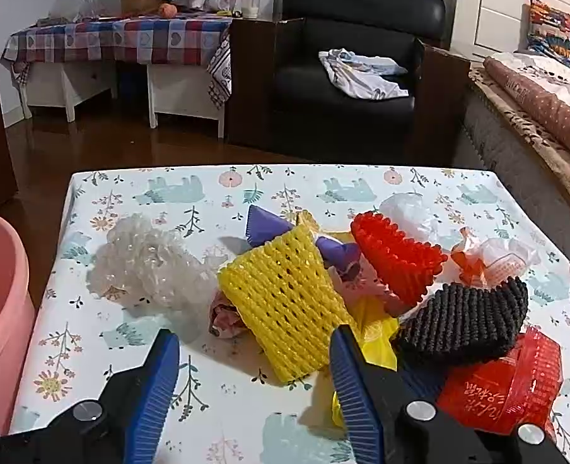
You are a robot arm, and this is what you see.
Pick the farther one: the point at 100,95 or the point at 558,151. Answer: The point at 100,95.
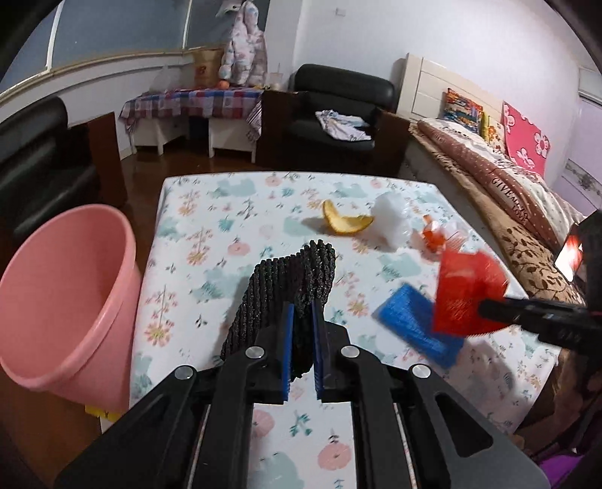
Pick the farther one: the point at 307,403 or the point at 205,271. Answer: The point at 205,271.
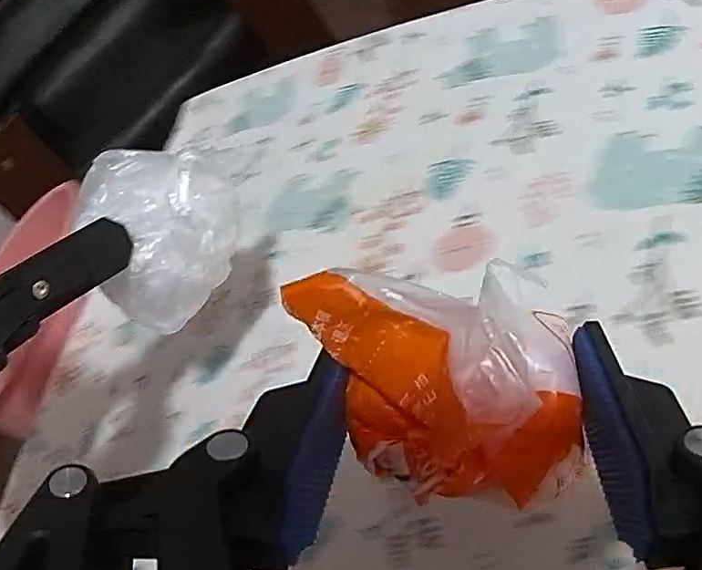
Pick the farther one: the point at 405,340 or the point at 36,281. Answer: The point at 36,281.
